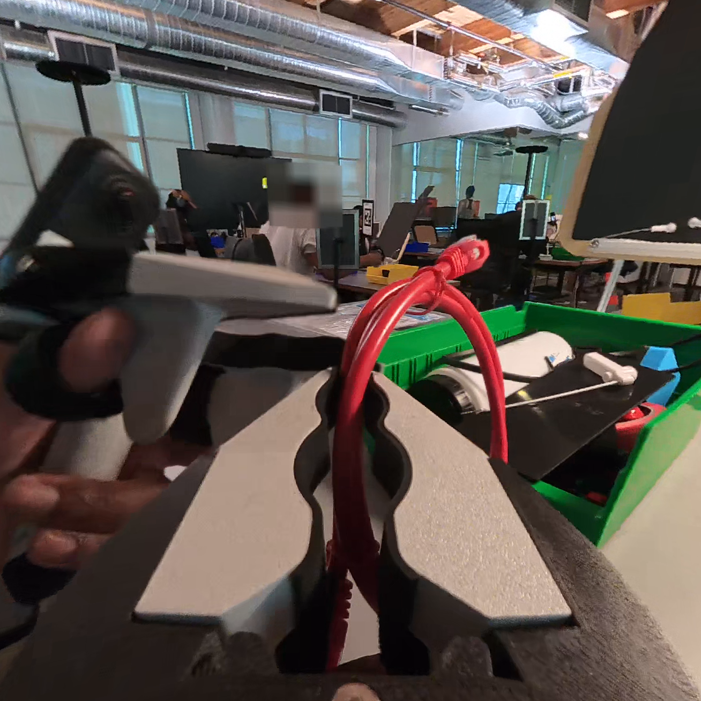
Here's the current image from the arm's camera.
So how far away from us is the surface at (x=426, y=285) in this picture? Roughly 14.3 cm.
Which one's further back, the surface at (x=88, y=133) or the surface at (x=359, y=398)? The surface at (x=88, y=133).
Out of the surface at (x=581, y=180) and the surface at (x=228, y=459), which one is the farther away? The surface at (x=581, y=180).
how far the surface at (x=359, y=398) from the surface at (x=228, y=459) Roughly 4.5 cm.
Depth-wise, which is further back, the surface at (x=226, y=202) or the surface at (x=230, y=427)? The surface at (x=226, y=202).
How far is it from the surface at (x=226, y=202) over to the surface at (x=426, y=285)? Roughly 556.5 cm.
